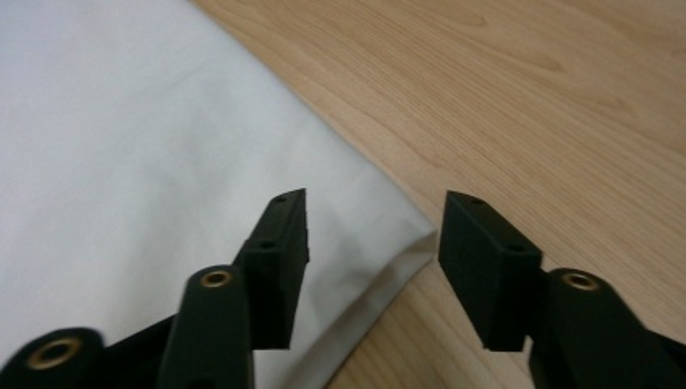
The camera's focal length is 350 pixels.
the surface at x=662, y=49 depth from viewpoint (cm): 18.9
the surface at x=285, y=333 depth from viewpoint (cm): 7.4
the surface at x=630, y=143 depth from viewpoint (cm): 16.0
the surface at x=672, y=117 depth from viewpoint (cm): 16.7
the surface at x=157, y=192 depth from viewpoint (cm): 15.0
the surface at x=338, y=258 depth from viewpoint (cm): 13.3
